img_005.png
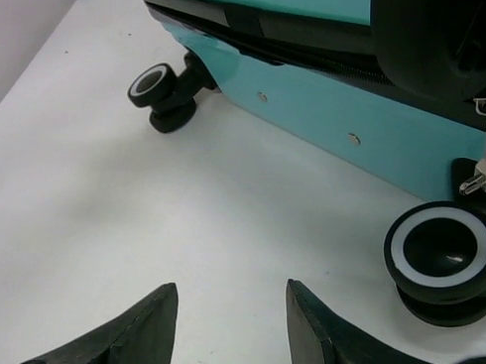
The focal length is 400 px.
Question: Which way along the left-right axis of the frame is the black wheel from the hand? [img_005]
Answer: left

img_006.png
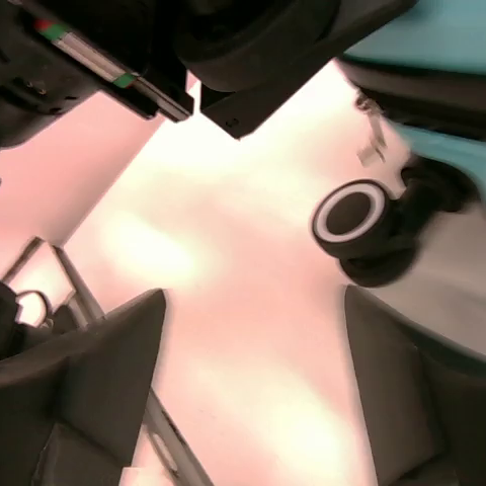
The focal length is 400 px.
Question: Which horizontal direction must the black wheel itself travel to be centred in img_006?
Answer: left

